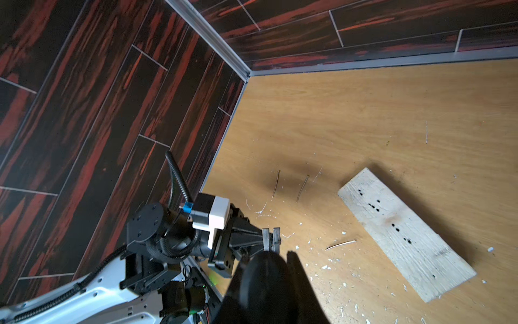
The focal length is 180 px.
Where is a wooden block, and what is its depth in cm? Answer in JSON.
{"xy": [434, 269], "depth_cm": 27.3}
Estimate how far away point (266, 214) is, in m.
0.527
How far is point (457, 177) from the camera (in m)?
0.315
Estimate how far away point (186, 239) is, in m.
0.283
